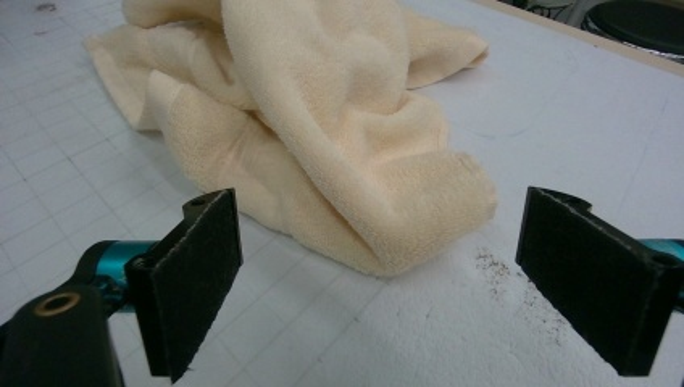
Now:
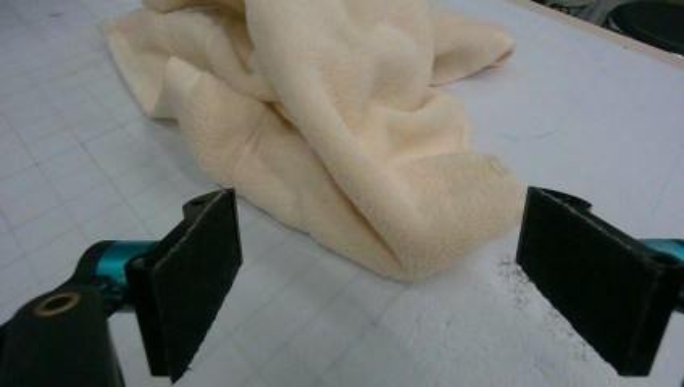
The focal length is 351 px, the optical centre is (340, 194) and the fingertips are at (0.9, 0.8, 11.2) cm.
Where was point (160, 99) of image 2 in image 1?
[144, 111]
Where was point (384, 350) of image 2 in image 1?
[366, 344]
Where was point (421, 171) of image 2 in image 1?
[398, 171]
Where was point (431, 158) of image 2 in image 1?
[407, 159]
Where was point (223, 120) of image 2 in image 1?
[205, 129]
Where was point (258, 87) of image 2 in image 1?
[239, 97]
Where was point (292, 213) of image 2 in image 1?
[275, 216]
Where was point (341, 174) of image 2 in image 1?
[318, 177]
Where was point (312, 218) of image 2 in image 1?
[294, 220]
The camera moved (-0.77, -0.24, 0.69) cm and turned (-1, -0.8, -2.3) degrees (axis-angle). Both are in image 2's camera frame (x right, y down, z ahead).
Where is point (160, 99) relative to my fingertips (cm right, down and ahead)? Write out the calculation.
In image 1: (144, 111)
Lens distortion: small
Without the rotation = (144, 111) rotated by (1, 0.8, 2.3) degrees = (153, 97)
Disparity in x = 153 - 160 = -7 px, too small to triangulate
Estimated depth ≈ 20.9 cm
Right of the camera = (x - centre x) * depth / focal length = (160 - 340) * 20.9 / 351 = -10.7 cm
Down from the camera = (y - centre y) * depth / focal length = (99 - 194) * 20.9 / 351 = -5.7 cm
Offset = (right, down, depth) - fingertips = (-10.7, -5.7, 20.9) - (0.9, 0.8, 11.2) = (-11.6, -6.5, 9.7) cm
Between the fingers? no
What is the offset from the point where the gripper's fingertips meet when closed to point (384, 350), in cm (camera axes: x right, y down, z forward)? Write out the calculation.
In image 1: (366, 344)
Lens distortion: small
Without the rotation = (366, 344) rotated by (1, 0.8, 2.3) degrees = (365, 338)
Disparity in x = 365 - 384 = -19 px
Pixels from centre = 365 - 340 = 25 px
Depth = (focal length * move right - pixels from centre * move ahead) / disparity = (351 * (-0.77) - 25 * 0.69) / (-19) = (-270.27 - 17.25) / (-19) = -287.52 / (-19) = 15.1 cm
Right of the camera = (x - centre x) * depth / focal length = (384 - 340) * 15.1 / 351 = 1.9 cm
Down from the camera = (y - centre y) * depth / focal length = (350 - 194) * 15.1 / 351 = 6.7 cm
Offset = (right, down, depth) - fingertips = (1.9, 6.7, 15.1) - (0.9, 0.8, 11.2) = (1.0, 5.9, 3.9) cm
Between the fingers? no
